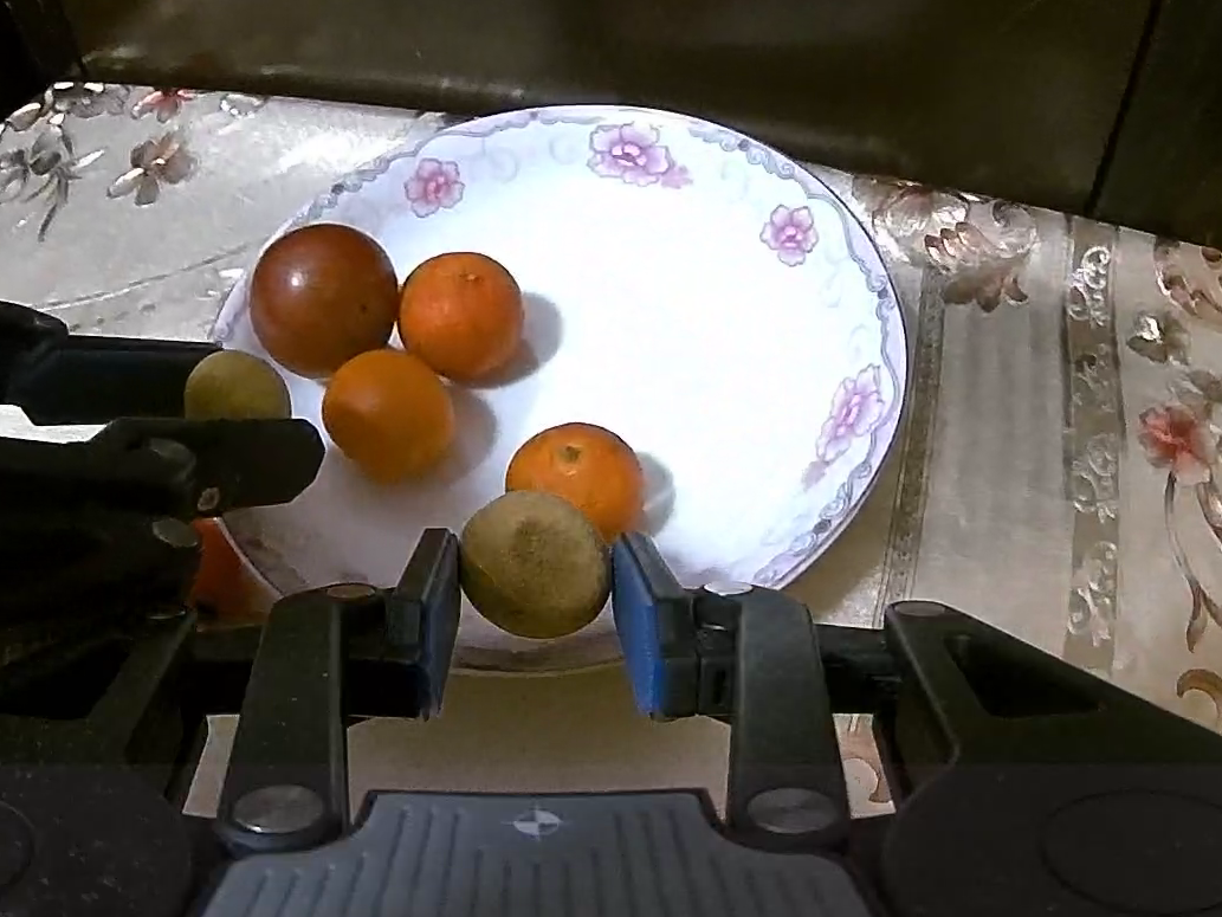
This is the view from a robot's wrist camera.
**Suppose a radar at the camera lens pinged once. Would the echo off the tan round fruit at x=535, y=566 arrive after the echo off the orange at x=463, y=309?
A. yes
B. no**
B

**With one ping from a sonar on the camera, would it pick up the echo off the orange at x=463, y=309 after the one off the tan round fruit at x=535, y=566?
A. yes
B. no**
A

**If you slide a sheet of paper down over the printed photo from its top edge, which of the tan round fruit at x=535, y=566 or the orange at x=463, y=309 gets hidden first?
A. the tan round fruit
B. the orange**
B

